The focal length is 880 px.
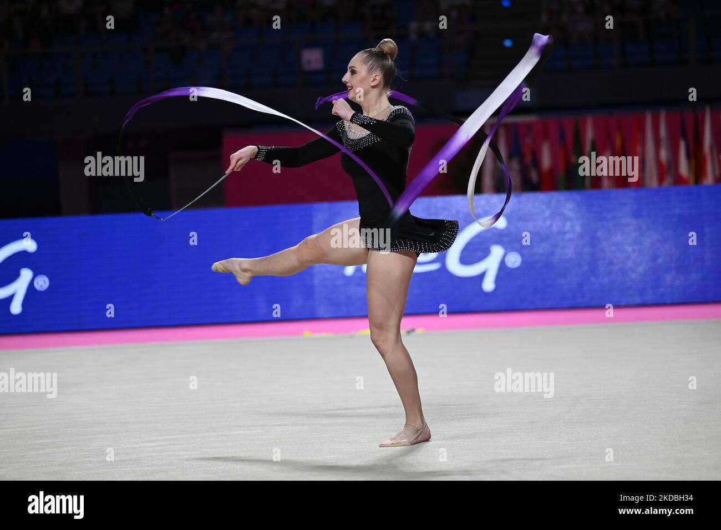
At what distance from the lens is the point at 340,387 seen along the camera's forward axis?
235 inches

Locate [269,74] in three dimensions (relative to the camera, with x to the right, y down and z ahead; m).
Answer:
(-1.55, -3.26, 15.07)

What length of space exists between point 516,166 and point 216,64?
5.43m

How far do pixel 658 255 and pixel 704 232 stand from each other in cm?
59

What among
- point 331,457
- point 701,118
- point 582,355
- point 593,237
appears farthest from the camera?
point 701,118

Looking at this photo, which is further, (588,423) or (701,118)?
(701,118)

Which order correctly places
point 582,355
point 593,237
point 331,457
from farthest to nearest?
point 593,237 > point 582,355 > point 331,457

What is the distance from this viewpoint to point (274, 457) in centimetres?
392

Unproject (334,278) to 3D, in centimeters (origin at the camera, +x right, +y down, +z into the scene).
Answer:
(-31, 15, 1023)

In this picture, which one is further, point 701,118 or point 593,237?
point 701,118

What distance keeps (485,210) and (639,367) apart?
13.7ft

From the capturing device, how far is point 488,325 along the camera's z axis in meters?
9.38

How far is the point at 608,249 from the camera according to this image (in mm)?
10180

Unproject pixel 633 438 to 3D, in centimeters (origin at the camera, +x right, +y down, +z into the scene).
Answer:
(124, 79, 402)

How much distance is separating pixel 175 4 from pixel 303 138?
3902 mm

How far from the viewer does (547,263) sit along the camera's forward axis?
10.2 meters

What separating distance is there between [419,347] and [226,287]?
3192mm

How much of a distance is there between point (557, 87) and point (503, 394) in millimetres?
9896

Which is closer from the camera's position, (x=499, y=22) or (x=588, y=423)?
(x=588, y=423)

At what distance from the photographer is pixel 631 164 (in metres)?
13.1

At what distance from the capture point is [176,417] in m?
5.11

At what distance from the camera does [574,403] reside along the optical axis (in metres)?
5.02

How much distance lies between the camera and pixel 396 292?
13.4ft
